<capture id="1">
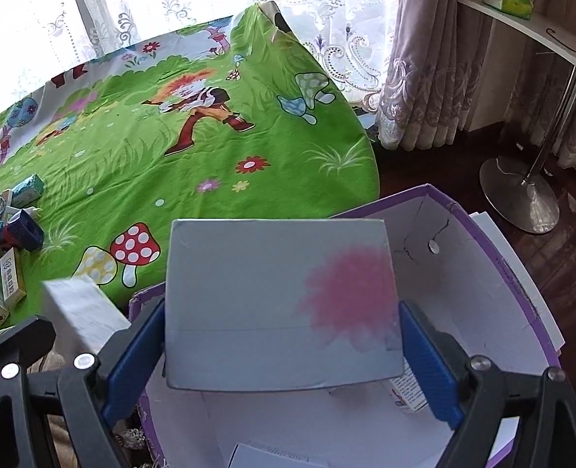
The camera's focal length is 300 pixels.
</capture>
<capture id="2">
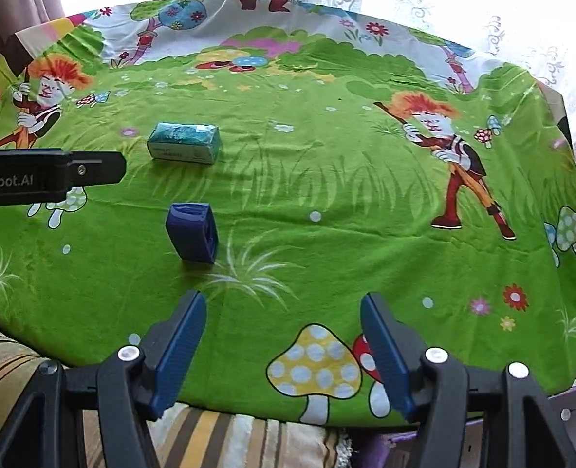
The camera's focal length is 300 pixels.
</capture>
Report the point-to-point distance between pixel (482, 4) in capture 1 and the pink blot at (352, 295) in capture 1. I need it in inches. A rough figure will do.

I'd say 37 inches.

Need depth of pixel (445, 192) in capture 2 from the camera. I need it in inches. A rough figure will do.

About 11 inches from the camera.

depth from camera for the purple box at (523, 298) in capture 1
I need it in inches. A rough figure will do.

I'd estimate 8 inches.

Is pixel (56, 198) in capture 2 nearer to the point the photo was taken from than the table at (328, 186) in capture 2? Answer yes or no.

yes

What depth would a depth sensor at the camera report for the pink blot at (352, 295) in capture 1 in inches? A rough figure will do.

I'd estimate 4 inches.

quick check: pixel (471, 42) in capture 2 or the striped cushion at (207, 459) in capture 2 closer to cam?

That's the striped cushion at (207, 459) in capture 2.

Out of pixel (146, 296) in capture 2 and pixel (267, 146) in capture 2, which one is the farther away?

Pixel (267, 146) in capture 2 is farther.

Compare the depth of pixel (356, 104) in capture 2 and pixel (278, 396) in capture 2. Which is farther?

Pixel (356, 104) in capture 2 is the farther one.

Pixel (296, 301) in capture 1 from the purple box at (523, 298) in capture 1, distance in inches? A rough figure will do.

About 9 inches, straight-line.

